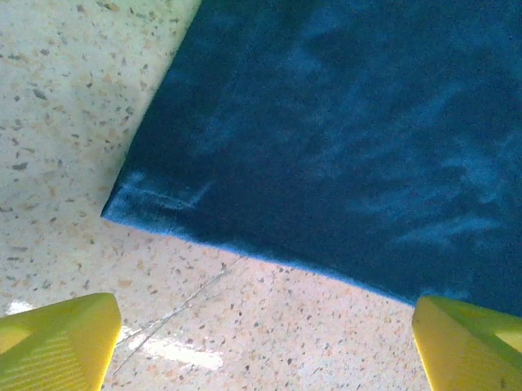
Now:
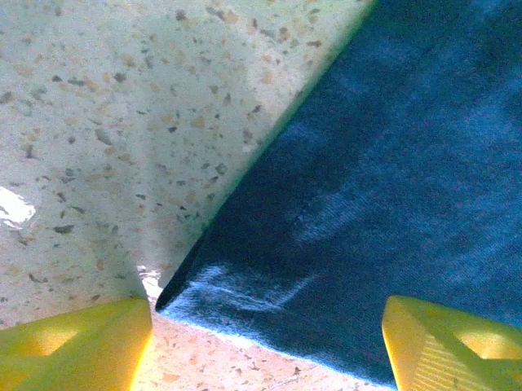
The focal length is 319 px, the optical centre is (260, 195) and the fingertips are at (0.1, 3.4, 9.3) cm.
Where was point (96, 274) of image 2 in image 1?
[51, 200]
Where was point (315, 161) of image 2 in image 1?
[193, 96]
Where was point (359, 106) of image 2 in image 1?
[212, 57]
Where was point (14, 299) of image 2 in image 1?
out of view
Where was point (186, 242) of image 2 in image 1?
[115, 167]
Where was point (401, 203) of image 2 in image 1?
[261, 121]
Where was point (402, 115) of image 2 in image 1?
[243, 59]
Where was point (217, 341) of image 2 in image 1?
[155, 247]
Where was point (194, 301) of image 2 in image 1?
[128, 202]
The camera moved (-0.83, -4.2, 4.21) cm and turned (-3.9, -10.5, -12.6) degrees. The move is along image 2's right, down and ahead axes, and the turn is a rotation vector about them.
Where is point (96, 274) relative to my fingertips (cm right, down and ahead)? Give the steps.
In image 1: (51, 200)
Lens distortion: small
With the camera's turn undone = (51, 200) rotated by (3.9, 10.5, 12.6) degrees = (131, 143)
Shift in y = 143 − 274 = -131 px
Pixels from centre = 143 − 195 = -52 px
Depth = (focal length × move down − pixels from centre × move ahead) ÷ shift = (319 × (-4.2) − (-52) × 4.21) ÷ (-131) = (-1339.8 − (-218.92)) ÷ (-131) = -1120.88 ÷ (-131) = 8.6 cm
Right of the camera = (x − centre x) × depth ÷ focal length = (96 − 260) × 8.6 ÷ 319 = -4.4 cm
Down from the camera = (y − centre y) × depth ÷ focal length = (274 − 195) × 8.6 ÷ 319 = 2.1 cm
From the fingertips = (right, down, depth) − fingertips = (-4.4, 2.1, 8.6) − (0.1, 3.4, 9.3) = (-4.5, -1.3, -0.7) cm
Would the fingertips close on that exact spot? maybe
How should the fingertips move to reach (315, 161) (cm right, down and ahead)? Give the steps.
In image 1: (193, 96)
Lens distortion: small
With the camera's turn undone = (193, 96) rotated by (3.9, 10.5, 12.6) degrees = (277, 67)
Shift in y = 67 − 161 = -94 px
Pixels from centre = 67 − 195 = -128 px
Depth = (focal length × move down − pixels from centre × move ahead) ÷ shift = (319 × (-4.2) − (-128) × 4.21) ÷ (-94) = (-1339.8 − (-538.88)) ÷ (-94) = -800.92 ÷ (-94) = 8.5 cm
Right of the camera = (x − centre x) × depth ÷ focal length = (315 − 260) × 8.5 ÷ 319 = 1.5 cm
Down from the camera = (y − centre y) × depth ÷ focal length = (161 − 195) × 8.5 ÷ 319 = -0.9 cm
From the fingertips = (right, down, depth) − fingertips = (1.5, -0.9, 8.5) − (0.1, 3.4, 9.3) = (1.4, -4.3, -0.8) cm
Would the fingertips close on that exact spot? no
